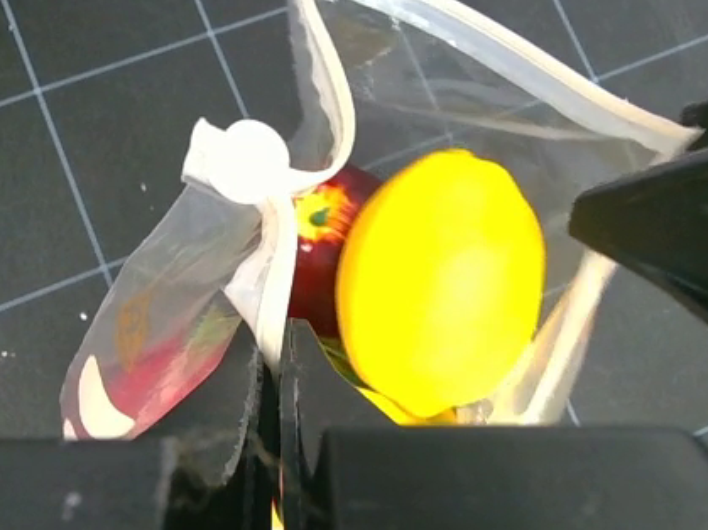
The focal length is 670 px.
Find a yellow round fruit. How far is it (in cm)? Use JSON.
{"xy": [443, 265], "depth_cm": 19.6}
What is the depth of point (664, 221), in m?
0.146
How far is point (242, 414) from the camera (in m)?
0.089
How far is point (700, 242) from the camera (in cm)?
14.2
